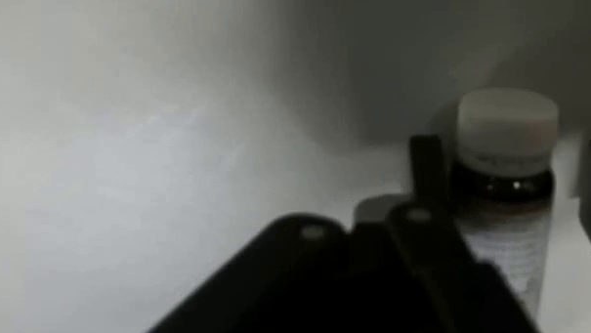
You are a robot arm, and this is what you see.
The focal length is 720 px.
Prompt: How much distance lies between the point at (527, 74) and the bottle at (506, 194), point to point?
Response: about 3.1cm

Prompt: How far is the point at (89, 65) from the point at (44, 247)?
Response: about 4.9cm

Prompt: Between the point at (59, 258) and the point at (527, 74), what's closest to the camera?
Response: the point at (527, 74)

